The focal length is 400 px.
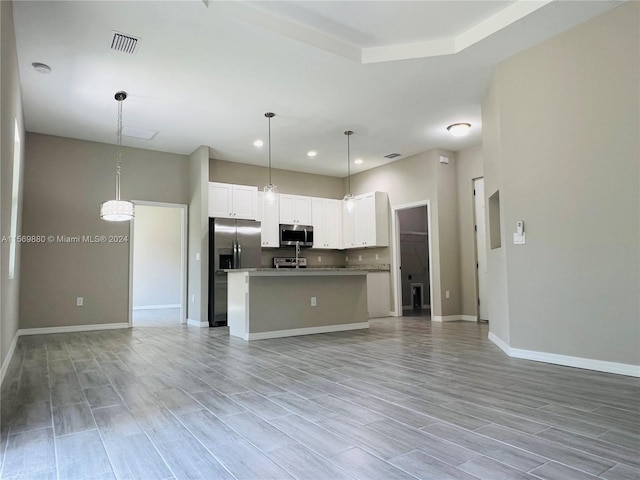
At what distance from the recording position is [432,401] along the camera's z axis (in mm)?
2564

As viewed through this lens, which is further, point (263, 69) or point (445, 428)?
point (263, 69)

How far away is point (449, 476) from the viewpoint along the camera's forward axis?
161 centimetres

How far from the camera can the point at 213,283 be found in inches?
258

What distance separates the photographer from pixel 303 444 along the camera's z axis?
1.95 meters

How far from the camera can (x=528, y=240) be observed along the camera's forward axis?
3.84 metres

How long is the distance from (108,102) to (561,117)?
195 inches

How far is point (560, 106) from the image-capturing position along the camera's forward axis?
3.64m

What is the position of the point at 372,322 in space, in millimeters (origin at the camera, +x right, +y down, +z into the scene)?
(877, 1378, 6723)

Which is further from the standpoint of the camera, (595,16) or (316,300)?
(316,300)

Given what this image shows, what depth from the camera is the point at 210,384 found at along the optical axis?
119 inches

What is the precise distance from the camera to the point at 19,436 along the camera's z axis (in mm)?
2080

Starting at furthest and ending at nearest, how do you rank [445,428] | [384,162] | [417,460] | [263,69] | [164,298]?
[164,298] > [384,162] > [263,69] > [445,428] > [417,460]

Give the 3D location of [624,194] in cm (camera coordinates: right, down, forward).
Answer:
(243, -36, 321)

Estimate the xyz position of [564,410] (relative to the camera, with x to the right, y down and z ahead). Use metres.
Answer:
(1.43, 1.00, 2.36)

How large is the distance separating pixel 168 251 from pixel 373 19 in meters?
8.31

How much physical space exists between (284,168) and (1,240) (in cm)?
572

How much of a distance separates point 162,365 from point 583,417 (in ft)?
10.7

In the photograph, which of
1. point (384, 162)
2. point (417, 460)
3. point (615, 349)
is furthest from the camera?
point (384, 162)

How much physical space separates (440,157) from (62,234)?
20.2 feet

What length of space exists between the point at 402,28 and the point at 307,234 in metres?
4.86

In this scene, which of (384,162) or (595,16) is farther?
(384,162)

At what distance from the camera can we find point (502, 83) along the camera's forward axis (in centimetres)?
414
